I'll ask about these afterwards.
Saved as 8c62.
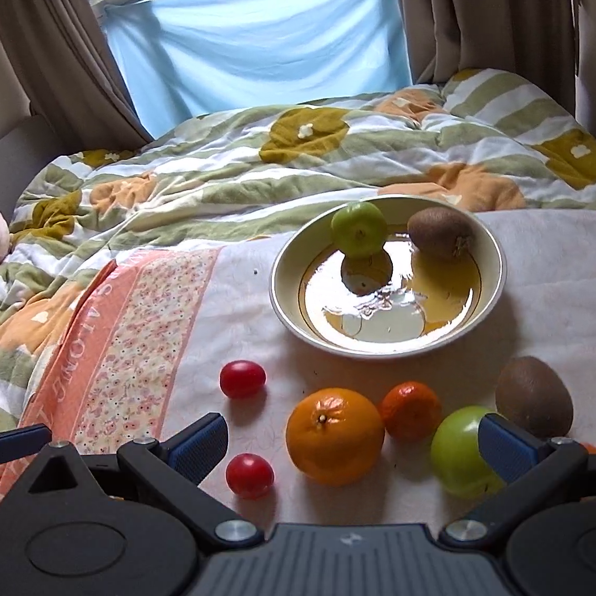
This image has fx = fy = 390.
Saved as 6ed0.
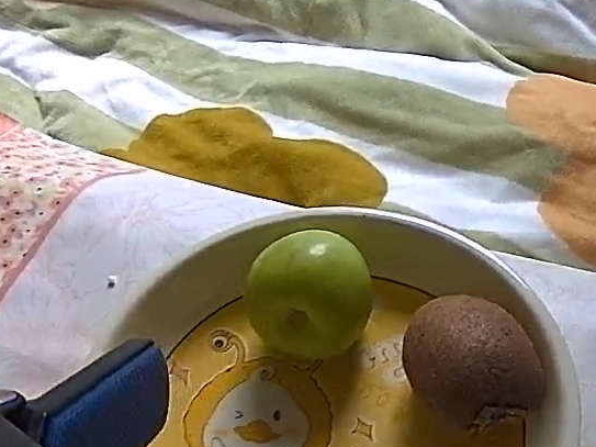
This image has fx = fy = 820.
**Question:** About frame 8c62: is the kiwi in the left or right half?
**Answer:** right

